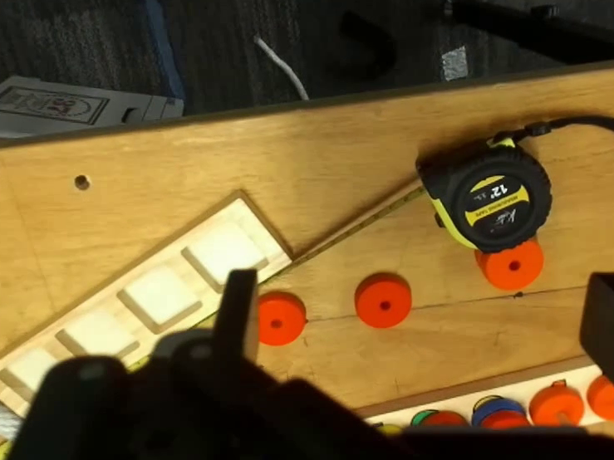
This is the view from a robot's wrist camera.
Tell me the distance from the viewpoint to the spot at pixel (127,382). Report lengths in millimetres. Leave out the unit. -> 110
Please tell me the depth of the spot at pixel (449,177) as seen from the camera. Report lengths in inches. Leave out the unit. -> 13.2
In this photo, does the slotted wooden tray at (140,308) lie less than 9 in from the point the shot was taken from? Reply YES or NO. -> NO
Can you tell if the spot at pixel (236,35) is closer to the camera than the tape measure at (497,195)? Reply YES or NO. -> NO
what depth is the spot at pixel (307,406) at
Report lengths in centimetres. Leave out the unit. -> 9.3
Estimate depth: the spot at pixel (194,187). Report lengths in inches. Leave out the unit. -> 14.3
